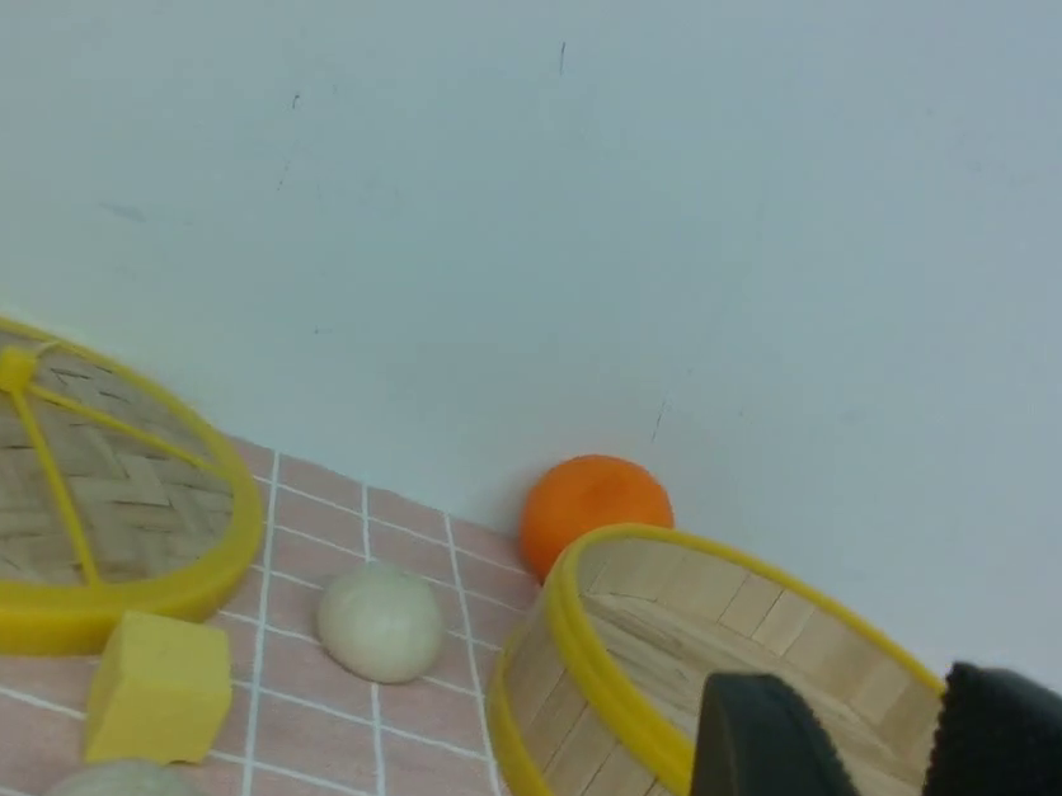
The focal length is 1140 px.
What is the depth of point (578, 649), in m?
0.427
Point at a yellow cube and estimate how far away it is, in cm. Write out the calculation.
Location: (159, 691)
Endpoints: (91, 687), (232, 689)
Span in the image = √((232 - 91)² + (689 - 687)²) = 141 px
Actual span ≈ 4.6 cm
Depth = focal length × actual span / span in the image = 1140 × 4.6 / 141 = 37.2 cm
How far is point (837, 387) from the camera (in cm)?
60.7
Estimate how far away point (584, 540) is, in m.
0.504
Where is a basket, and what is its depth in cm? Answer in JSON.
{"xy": [662, 611], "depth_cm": 55.4}
